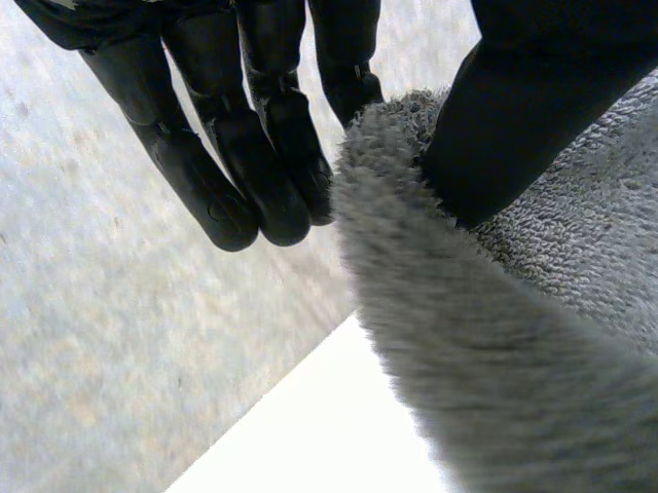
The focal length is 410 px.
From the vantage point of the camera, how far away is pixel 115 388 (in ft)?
1.689

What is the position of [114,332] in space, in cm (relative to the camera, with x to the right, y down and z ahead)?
(-27.7, 10.6, 51.6)

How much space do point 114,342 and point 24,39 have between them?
38.7cm

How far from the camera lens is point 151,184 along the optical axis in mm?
537

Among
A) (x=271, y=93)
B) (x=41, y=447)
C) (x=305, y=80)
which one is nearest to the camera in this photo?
(x=271, y=93)

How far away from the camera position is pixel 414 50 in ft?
2.287

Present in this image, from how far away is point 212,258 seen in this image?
0.565 m

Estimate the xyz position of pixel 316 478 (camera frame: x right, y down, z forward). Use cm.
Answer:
(-1.2, 19.9, 35.0)

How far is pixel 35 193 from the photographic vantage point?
486 millimetres

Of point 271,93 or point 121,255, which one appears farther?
point 121,255

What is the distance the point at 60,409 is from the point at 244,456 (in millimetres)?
237

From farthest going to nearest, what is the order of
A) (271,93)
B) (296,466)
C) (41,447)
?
1. (41,447)
2. (296,466)
3. (271,93)

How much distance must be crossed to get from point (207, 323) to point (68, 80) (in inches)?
14.04

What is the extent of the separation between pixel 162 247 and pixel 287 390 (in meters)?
0.257

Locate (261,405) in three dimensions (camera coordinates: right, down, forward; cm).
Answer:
(-9.6, 21.8, 56.4)

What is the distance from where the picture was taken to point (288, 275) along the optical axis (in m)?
0.605

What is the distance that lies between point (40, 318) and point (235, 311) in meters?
0.235

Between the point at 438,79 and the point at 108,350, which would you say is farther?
the point at 438,79

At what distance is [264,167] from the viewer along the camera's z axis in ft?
0.427

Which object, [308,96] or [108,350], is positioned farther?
[308,96]

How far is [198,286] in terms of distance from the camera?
1.828 ft

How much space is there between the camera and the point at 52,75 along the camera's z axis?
0.495m

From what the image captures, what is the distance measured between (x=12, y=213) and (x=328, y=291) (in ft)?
1.375
